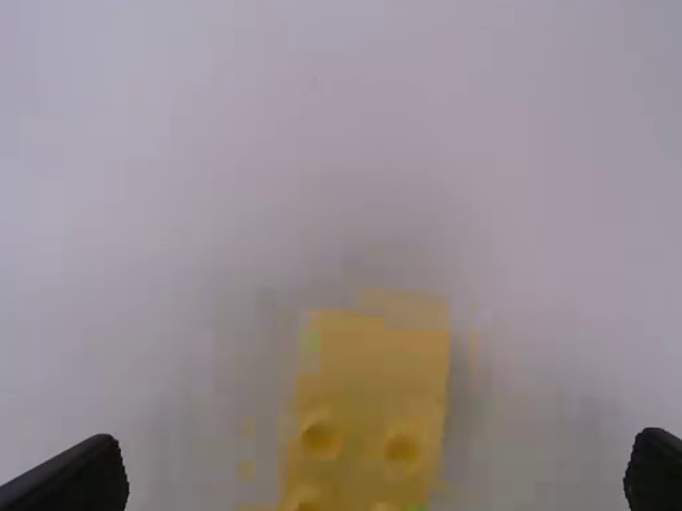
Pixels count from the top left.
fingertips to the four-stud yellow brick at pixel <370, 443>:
1.4 centimetres
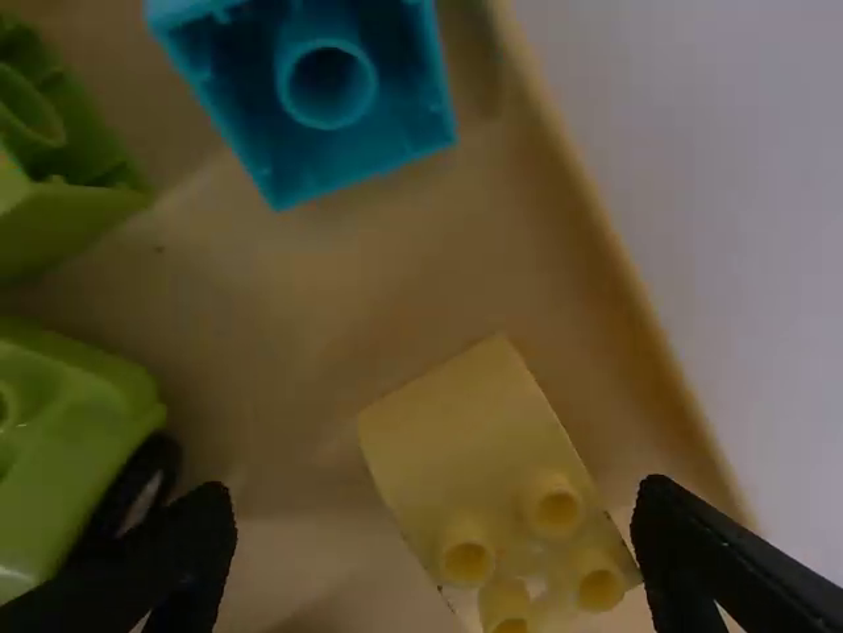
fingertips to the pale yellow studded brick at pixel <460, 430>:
1.6 centimetres
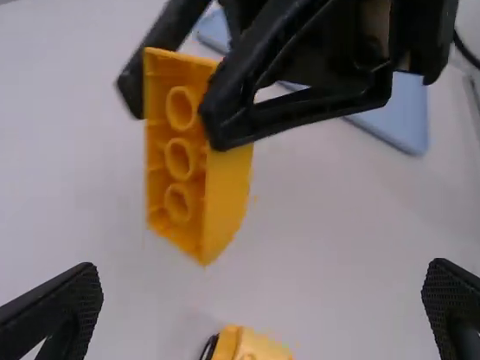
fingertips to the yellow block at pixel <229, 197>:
2.5 centimetres
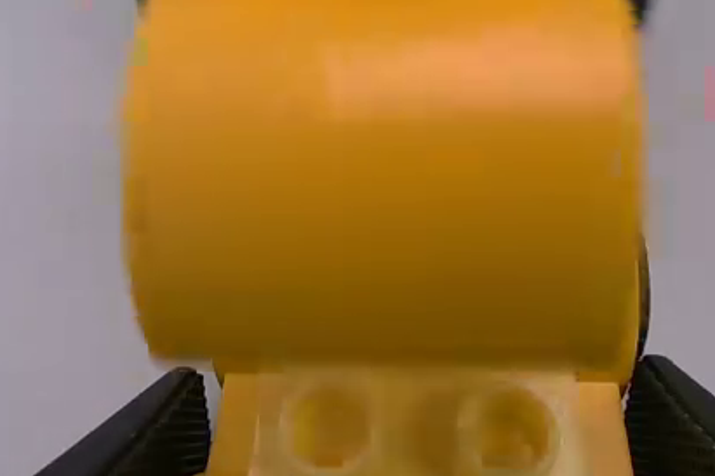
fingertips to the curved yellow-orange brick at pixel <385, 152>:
6.4 centimetres
